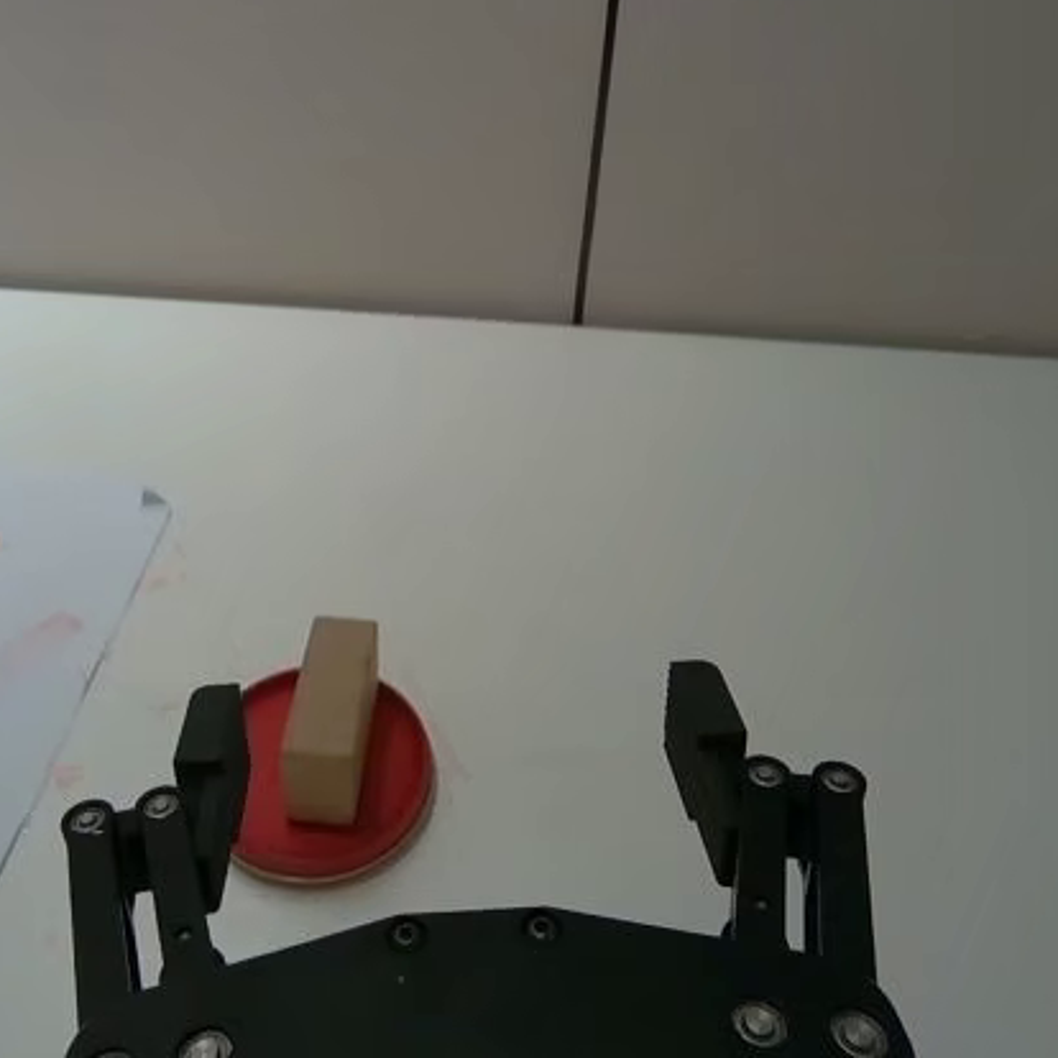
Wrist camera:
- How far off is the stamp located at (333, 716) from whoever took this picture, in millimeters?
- 256mm
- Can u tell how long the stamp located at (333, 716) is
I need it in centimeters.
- 5.4cm
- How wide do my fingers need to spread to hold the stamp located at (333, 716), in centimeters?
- 2.0cm
